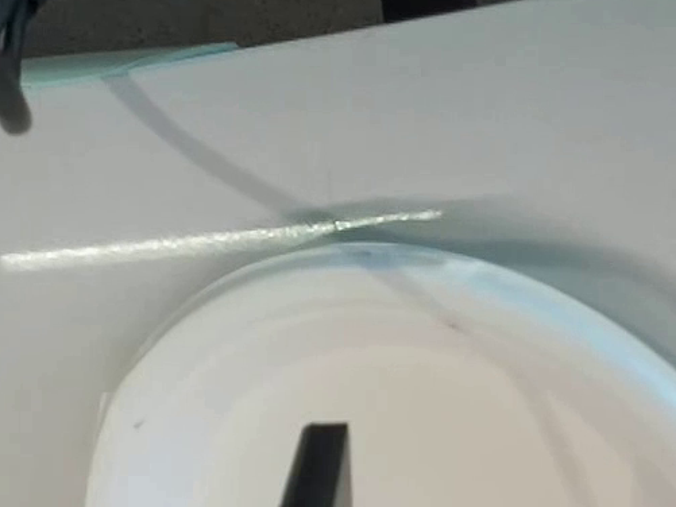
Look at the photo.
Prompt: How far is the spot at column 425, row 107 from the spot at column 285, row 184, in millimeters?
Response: 48 millimeters

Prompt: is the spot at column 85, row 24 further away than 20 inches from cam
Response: yes

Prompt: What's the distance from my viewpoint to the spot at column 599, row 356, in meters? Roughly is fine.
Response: 0.24 meters

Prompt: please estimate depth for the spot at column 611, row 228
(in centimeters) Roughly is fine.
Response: 24 centimeters

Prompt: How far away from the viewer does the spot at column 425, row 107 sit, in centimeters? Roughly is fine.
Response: 25 centimeters

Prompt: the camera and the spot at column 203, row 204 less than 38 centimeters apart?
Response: yes

